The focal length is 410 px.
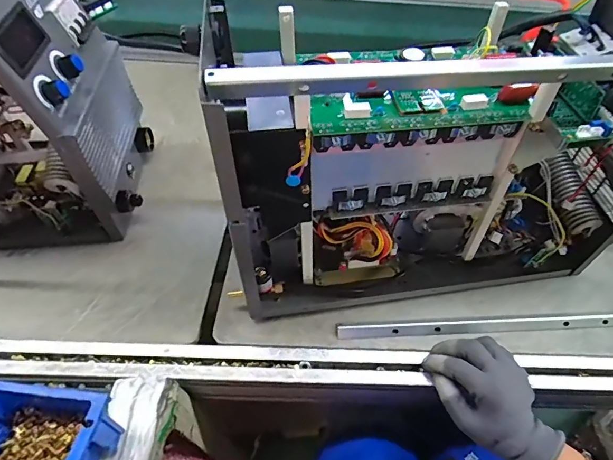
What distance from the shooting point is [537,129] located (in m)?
0.361

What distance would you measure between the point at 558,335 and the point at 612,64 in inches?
12.55

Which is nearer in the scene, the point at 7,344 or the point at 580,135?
the point at 580,135

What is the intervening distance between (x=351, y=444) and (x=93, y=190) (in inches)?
17.89

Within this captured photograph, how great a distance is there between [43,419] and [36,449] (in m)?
0.024

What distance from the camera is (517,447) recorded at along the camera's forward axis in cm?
38.9

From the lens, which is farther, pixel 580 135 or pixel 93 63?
pixel 93 63

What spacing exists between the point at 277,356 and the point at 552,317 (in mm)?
343

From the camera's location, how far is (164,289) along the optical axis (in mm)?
540

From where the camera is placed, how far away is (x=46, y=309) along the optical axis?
532mm

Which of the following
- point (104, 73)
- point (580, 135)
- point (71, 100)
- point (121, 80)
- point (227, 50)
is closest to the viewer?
point (580, 135)

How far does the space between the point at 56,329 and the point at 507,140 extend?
549 mm

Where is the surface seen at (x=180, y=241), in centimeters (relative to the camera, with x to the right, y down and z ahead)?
(-16.7, 1.5, 57.4)

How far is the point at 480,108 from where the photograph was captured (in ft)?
1.166

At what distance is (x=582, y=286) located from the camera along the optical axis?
0.522m

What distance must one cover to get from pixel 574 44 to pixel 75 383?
643mm

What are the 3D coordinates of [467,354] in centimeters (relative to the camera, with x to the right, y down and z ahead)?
(17.6, 13.6, 42.9)

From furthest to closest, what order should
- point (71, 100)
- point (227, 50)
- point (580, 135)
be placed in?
point (71, 100) → point (227, 50) → point (580, 135)

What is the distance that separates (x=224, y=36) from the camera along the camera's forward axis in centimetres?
41.4

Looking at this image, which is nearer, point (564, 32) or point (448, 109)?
point (448, 109)

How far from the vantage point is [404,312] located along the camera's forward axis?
50.2 cm

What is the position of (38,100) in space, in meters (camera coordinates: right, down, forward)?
(-0.260, -0.128, 0.430)

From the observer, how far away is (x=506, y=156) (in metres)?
0.404
